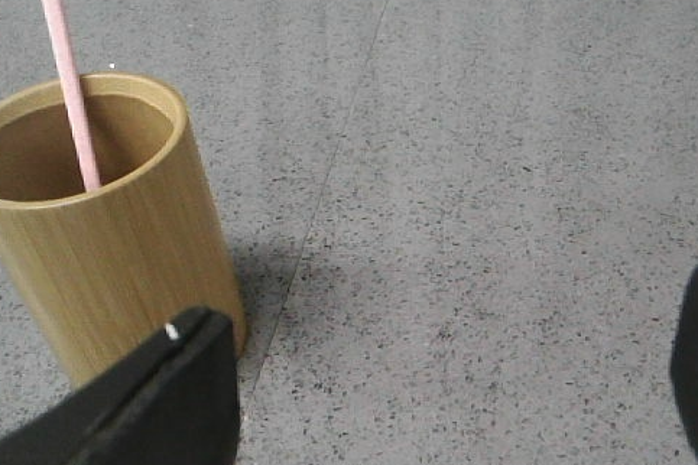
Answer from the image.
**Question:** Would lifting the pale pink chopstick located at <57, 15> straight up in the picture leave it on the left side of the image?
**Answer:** Yes

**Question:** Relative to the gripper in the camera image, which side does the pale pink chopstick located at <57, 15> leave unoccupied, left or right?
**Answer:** Right

